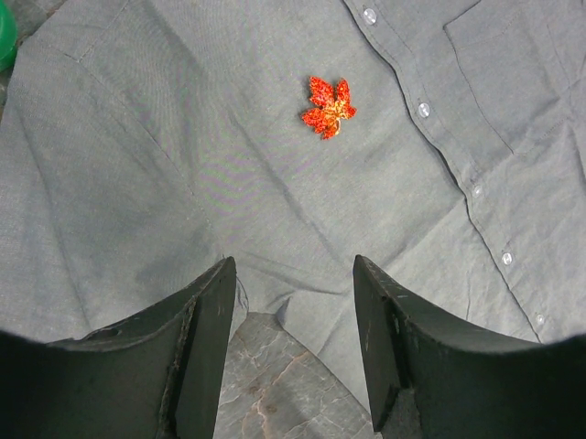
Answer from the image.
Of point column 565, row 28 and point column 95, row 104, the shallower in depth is point column 95, row 104.
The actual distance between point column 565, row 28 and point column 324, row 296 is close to 347 mm.
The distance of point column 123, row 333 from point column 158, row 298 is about 187 mm.
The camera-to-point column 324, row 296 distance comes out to 292 mm.
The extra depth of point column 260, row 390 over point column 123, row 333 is 213 mm.
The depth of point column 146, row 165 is 236 mm.
